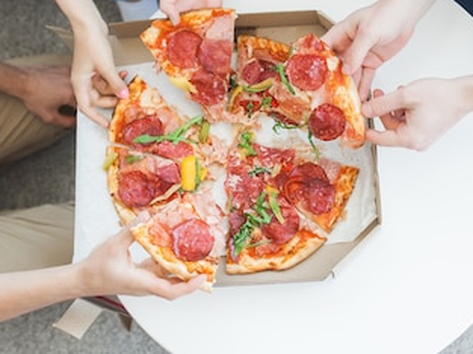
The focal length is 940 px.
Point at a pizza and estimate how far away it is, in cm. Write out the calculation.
Location: (234, 149)
Edges: (180, 276), (277, 43)
Span in the image = sqrt((277 - 180)**2 + (276 - 43)**2) = 252 px
Physical span ~ 29.7 cm
Distance from the camera = focal length * physical span / span in the image = 940 * 29.7 / 252 = 110.8 cm
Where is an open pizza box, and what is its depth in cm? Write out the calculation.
Location: (139, 62)
Edges: (79, 114), (378, 208)
Span in the image = sqrt((378 - 79)**2 + (208 - 114)**2) = 313 px
Physical span ~ 37.0 cm
Distance from the camera = focal length * physical span / span in the image = 940 * 37.0 / 313 = 111.1 cm
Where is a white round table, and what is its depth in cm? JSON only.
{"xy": [414, 232], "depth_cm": 108.3}
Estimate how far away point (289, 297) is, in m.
1.063
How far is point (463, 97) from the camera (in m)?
1.049
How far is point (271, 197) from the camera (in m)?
1.101
